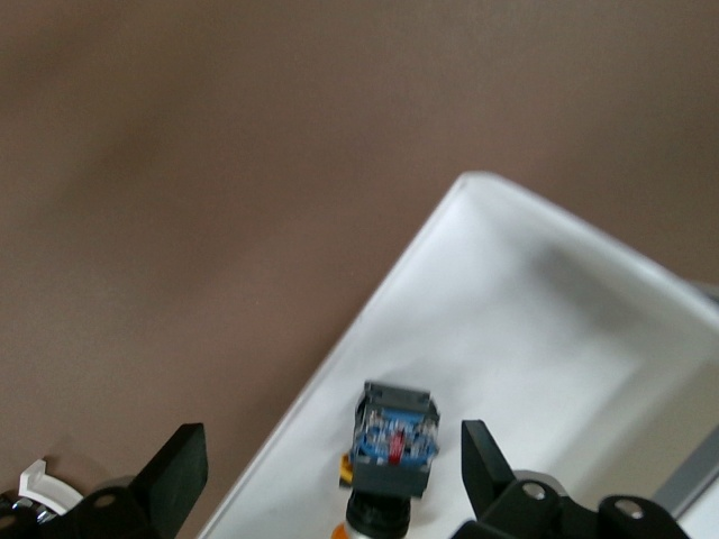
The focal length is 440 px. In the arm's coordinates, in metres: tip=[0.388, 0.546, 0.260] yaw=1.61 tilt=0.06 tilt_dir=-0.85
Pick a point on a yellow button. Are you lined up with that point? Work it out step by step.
Yellow button: pixel (346, 469)
Going straight down, the gripper lands at: (343, 377)
Offset right in the picture ≈ 0.000 m
Offset up in the picture ≈ -0.048 m
Picture right, in the arm's axes = (cos(yaw), sin(yaw)) = (cos(1.61), sin(1.61)) = (-0.039, 0.999)
Picture up, in the arm's axes = (-sin(yaw), cos(yaw)) = (-0.999, -0.039)
Move = offset right × picture right + offset up × picture up = 0.000 × (-0.039, 0.999) + (-0.048) × (-0.999, -0.039) = (0.048, 0.002) m
Goal = tip + move = (0.388, 0.546) + (0.048, 0.002) = (0.436, 0.548) m
Length of the move = √(0.048² + 0.002²) = 0.048 m
Lined up (within 0.02 m)? 0.048 ≥ 0.02, so no
